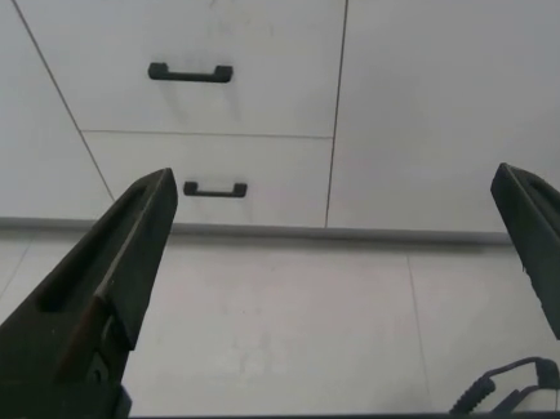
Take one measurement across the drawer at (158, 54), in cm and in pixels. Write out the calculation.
Physical span ~ 36.3 cm
Opposite edges: (42, 52), (339, 59)
Apparent span = sqrt((339 - 42)**2 + (59 - 52)**2) = 297 px
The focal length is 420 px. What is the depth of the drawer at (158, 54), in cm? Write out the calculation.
Distance = focal length * physical span / apparent span = 420 * 36.3 / 297 = 51.3 cm
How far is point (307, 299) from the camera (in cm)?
79.6
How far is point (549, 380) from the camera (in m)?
0.70
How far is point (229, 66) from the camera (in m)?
0.52
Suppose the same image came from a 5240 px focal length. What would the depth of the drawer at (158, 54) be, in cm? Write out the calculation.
Distance = focal length * physical span / apparent span = 5240 * 36.3 / 297 = 640.4 cm
